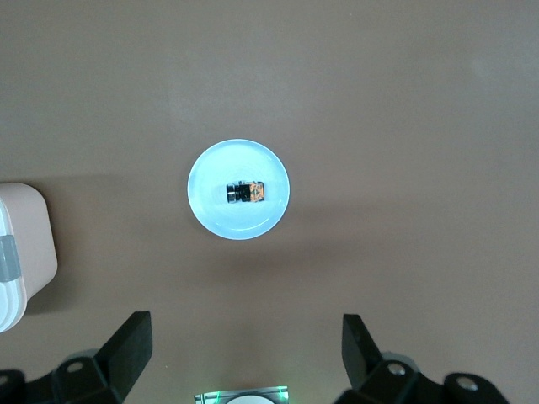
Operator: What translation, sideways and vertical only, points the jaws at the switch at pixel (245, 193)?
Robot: 3.2 cm to the left, 2.8 cm up
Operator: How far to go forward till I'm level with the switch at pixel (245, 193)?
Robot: ~43.4 cm
